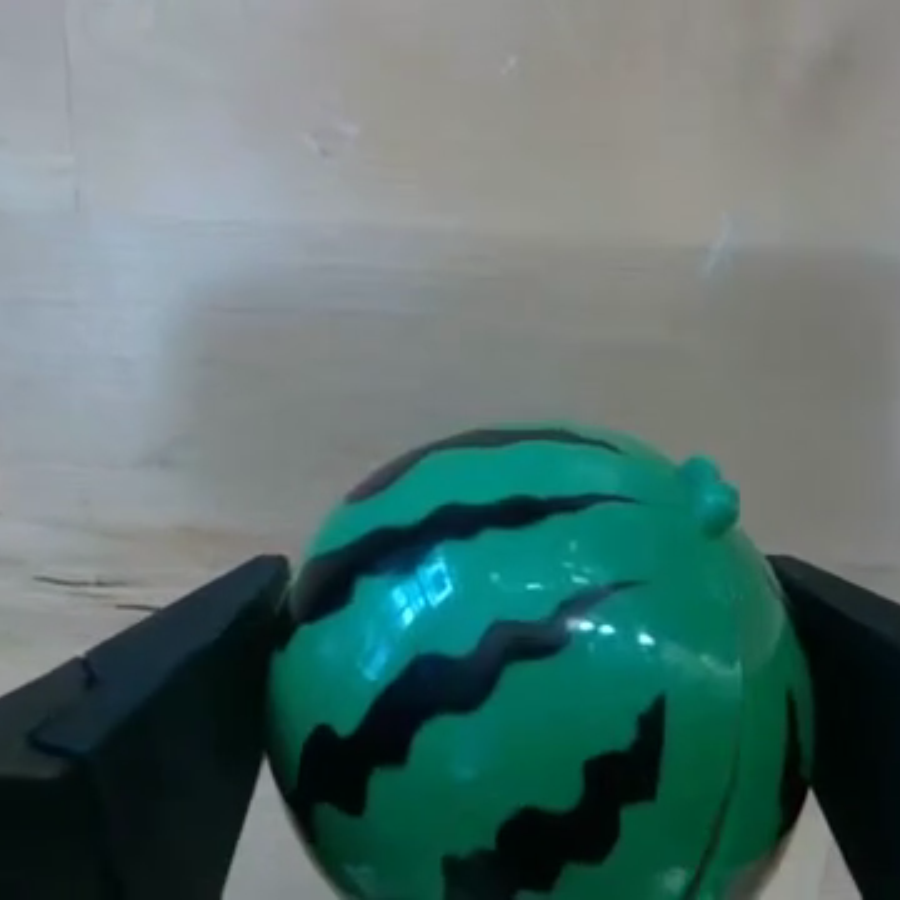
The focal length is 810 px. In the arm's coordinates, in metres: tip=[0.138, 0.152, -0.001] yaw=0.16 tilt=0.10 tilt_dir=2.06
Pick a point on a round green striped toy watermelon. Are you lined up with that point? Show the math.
Round green striped toy watermelon: at (541, 683)
Where the gripper would land: (541, 599)
Error right in the picture ≈ -0.003 m
Error up in the picture ≈ 0.010 m, after correcting for the viewing angle (in raw pixels, the point is below the landing spot)
Picture right, in the arm's axes = (cos(yaw), sin(yaw)) = (cos(0.16), sin(0.16)) = (0.987, 0.159)
Picture up, in the arm's axes = (-sin(yaw), cos(yaw)) = (-0.159, 0.987)
Move = error right × picture right + error up × picture up = -0.003 × (0.987, 0.159) + 0.010 × (-0.159, 0.987) = (-0.005, 0.009) m
Goal = tip + move = (0.138, 0.152) + (-0.005, 0.009) = (0.133, 0.161) m
Distance to move = √((-0.005)² + 0.009²) = 0.010 m
Lined up (within 0.02 m)? 0.010 < 0.02, so yes
